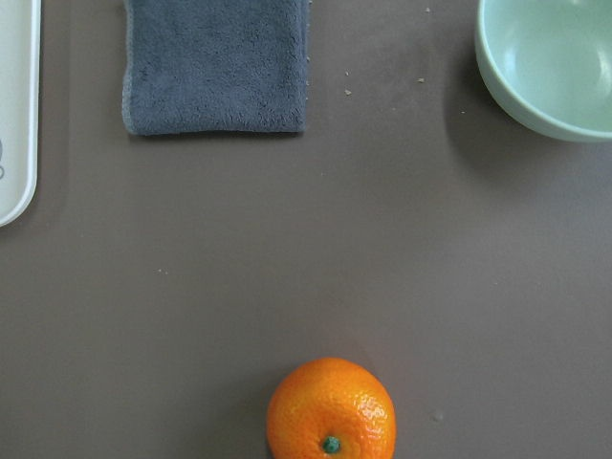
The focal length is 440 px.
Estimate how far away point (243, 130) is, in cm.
30.0
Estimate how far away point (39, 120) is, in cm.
31.6
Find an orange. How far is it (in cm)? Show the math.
Pixel: (330, 410)
Edges: (269, 408), (393, 408)
Size in pixels = 393 - 269 = 124 px
Actual size ≈ 6.9 cm
Depth = focal length · actual size / size in pixels = 440 · 6.9 / 124 = 24.5 cm
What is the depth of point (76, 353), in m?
0.30
